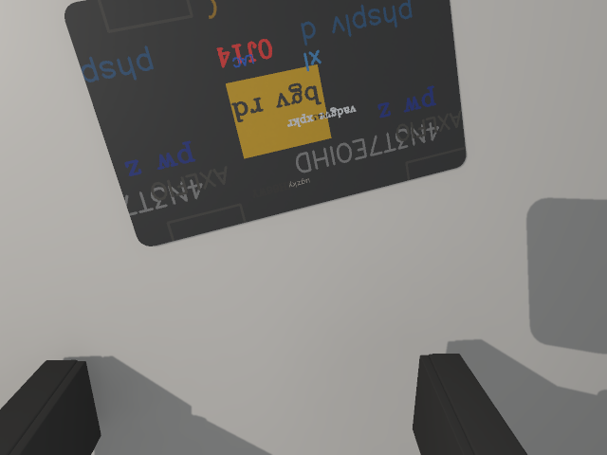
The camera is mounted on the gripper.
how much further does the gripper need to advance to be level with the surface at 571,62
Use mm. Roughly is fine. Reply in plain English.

Depth-wise, along the approach, the surface at 571,62 lies in front of the fingers by 37 millimetres.

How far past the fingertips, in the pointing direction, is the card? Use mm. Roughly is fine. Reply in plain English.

The forward offset of the card from the gripper's fingertips along the tool axis is 19 millimetres.

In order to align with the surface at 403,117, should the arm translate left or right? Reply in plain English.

Horizontally, the surface at 403,117 is offset from the gripper to the right.

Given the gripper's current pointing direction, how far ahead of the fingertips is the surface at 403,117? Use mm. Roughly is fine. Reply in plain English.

The gripper's remaining advance to be level with the surface at 403,117 is 25 millimetres.

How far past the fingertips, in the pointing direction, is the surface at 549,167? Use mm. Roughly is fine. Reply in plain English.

In the gripper's forward direction, the gap from the tips to the surface at 549,167 measures 33 millimetres.

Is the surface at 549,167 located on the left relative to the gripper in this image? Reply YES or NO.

NO

